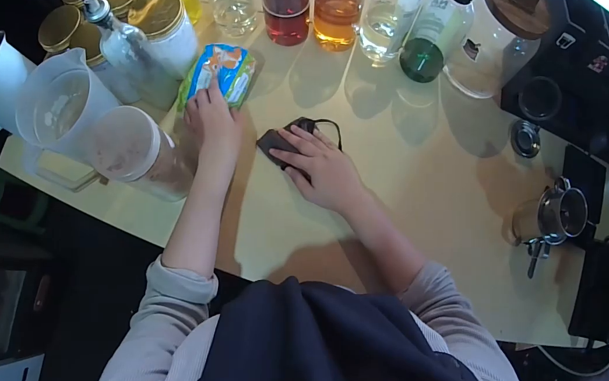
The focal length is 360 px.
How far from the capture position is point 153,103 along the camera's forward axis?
0.575m

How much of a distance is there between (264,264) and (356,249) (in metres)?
0.147

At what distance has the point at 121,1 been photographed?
0.450 metres

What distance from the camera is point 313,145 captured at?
0.554 metres

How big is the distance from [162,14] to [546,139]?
0.752 metres

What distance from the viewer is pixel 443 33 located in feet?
1.845

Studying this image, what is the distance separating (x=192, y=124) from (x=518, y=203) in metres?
0.597

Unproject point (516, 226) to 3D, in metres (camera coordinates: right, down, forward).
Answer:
(0.396, 0.078, 0.579)

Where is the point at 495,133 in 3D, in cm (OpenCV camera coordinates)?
(37.2, -9.5, 61.5)

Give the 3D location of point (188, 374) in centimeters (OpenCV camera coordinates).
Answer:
(-8.6, 15.4, 25.5)

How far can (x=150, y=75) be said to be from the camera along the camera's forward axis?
55.3 centimetres

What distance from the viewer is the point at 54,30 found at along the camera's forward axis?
430 millimetres

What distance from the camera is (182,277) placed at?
16.98 inches

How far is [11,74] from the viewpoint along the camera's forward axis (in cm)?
40.6

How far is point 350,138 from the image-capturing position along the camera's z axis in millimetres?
600
